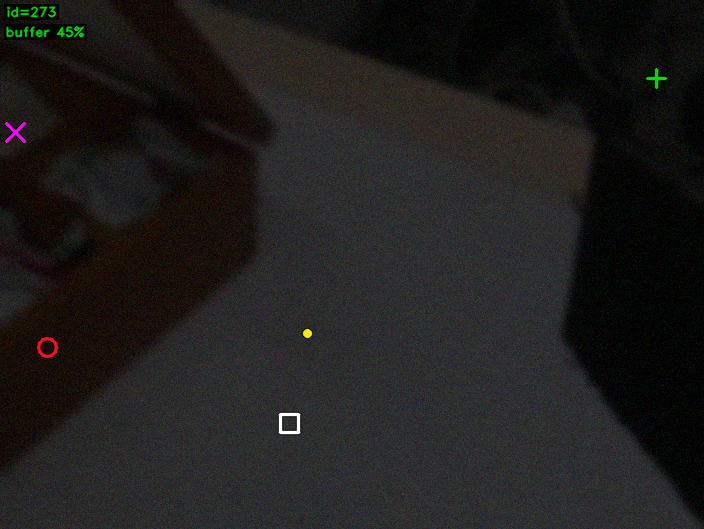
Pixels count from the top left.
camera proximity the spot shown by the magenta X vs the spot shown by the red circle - the spot shown by the red circle
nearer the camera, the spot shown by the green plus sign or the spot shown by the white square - the spot shown by the white square
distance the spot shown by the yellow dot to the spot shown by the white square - 4.1 centimetres
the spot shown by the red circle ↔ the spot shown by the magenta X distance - 10.4 centimetres
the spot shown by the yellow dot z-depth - 35.4 centimetres
